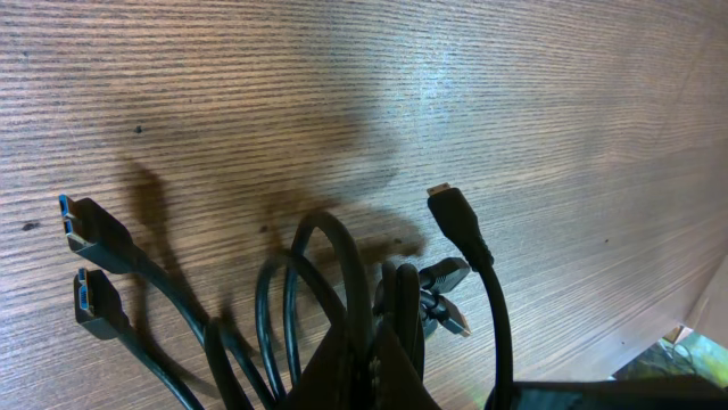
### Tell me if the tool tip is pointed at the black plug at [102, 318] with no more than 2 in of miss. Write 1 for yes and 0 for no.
0

